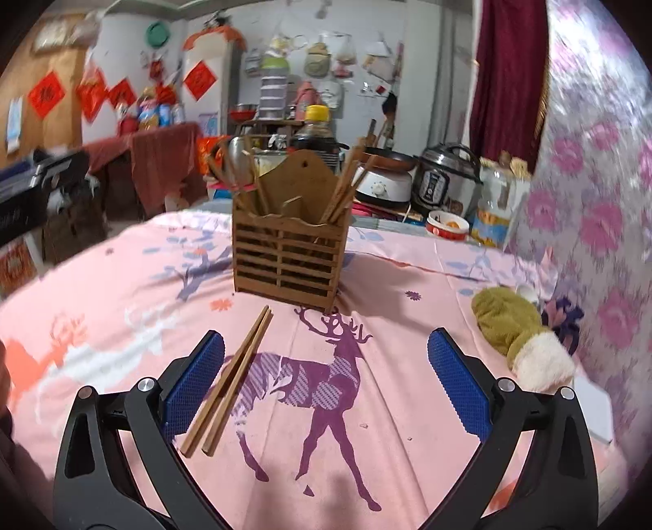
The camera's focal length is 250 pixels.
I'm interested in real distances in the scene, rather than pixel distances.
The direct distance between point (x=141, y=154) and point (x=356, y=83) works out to 1.90 m.
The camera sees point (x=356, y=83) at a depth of 1.89 m.
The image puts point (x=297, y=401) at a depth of 0.20 m.
